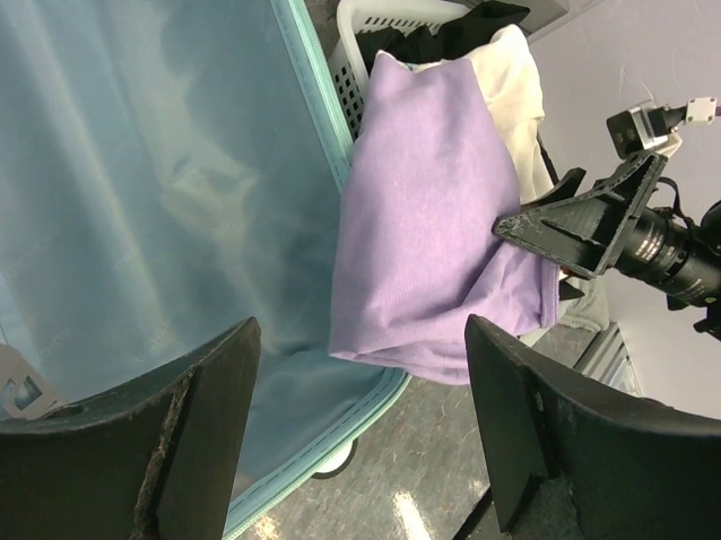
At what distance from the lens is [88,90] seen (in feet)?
0.981

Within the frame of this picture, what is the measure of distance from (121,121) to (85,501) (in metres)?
0.315

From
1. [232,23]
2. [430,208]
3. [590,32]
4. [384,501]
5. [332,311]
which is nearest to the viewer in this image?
[332,311]

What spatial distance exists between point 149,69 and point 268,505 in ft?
1.024

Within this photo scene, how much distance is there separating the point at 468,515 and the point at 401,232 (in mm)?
381

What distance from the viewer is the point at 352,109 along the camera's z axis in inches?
14.48

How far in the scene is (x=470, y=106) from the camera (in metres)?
0.337

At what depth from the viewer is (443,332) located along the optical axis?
28.2 cm

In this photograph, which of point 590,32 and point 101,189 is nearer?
point 101,189

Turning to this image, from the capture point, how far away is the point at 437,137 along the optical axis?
0.313 metres

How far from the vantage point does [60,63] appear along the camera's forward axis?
0.288 m

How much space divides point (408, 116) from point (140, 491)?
0.284 meters

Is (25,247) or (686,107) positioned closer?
(25,247)

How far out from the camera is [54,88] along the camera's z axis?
0.284 meters

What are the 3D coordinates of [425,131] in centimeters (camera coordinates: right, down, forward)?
(4.6, -9.7, 31.0)

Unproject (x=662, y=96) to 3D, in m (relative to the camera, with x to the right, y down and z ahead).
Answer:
(0.463, -0.266, 0.665)

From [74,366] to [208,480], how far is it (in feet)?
0.747

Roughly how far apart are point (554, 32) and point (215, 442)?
2.767 feet

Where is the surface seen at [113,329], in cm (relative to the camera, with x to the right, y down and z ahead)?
(-16.2, 3.9, 29.1)

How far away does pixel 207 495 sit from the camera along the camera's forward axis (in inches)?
3.95

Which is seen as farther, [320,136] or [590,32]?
[590,32]

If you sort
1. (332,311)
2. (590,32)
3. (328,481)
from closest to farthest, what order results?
1. (332,311)
2. (328,481)
3. (590,32)

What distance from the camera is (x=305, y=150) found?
32.0 centimetres
